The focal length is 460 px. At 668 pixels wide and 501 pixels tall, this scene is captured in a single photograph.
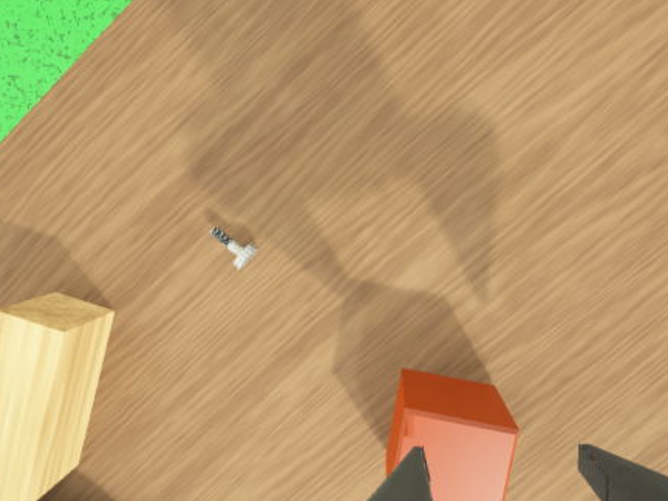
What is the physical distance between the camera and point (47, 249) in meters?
0.218

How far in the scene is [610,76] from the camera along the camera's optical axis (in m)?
0.179

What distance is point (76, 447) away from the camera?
0.730ft

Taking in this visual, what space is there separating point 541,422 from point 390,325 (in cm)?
7.9

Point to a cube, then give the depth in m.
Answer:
[456, 446], 0.163 m

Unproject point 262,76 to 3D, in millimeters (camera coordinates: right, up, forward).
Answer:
(-31, 75, 196)

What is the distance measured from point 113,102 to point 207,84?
0.144 feet

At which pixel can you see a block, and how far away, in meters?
(34, 398), 0.189 meters

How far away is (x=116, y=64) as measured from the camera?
0.666 feet

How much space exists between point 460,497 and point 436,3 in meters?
0.192

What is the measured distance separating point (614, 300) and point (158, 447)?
21.7 centimetres

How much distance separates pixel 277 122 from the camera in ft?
0.648

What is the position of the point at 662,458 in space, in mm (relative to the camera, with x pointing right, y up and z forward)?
(143, -90, 195)

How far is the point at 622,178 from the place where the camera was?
183 mm

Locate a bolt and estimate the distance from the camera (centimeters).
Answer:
[234, 248], 19.8 centimeters

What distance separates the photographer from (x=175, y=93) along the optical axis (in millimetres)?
201

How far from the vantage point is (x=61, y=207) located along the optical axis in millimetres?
214
